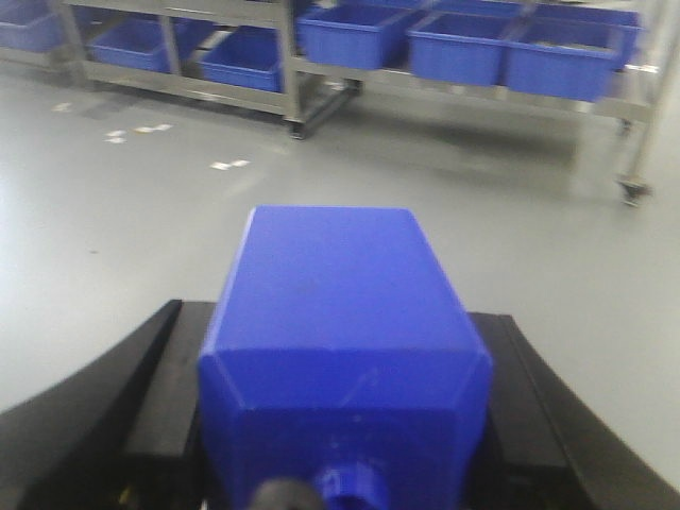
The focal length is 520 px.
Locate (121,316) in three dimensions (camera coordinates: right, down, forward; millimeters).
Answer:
(-587, 248, 1500)

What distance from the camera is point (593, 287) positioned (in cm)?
155.1

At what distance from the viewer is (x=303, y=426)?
0.079 meters

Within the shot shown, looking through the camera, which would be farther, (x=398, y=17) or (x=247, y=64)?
(x=247, y=64)

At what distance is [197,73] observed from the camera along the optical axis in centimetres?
258.5

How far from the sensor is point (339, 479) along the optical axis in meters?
0.079

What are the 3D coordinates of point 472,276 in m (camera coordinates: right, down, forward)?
(0.446, 0.145, 1.605)

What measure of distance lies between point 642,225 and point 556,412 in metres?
1.989

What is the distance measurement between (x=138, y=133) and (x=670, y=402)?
2.280 m

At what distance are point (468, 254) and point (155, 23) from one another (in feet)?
6.654

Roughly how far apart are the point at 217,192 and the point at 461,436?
6.616 ft

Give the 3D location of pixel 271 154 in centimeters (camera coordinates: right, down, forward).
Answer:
(-24.4, -33.0, 229.2)

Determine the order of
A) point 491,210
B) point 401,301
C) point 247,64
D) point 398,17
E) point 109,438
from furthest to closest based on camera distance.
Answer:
1. point 247,64
2. point 398,17
3. point 491,210
4. point 401,301
5. point 109,438

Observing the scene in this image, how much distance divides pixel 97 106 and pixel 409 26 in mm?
1660

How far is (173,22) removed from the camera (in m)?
2.567

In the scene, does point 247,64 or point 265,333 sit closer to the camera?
point 265,333

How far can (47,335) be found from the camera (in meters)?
1.445

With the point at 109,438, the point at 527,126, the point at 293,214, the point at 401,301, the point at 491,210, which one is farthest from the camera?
the point at 527,126

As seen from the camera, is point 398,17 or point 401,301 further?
point 398,17

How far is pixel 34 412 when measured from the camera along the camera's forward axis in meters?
0.075

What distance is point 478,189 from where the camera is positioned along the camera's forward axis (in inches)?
79.41

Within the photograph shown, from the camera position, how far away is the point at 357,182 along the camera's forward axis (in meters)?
2.088

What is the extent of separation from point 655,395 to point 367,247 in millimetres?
1416
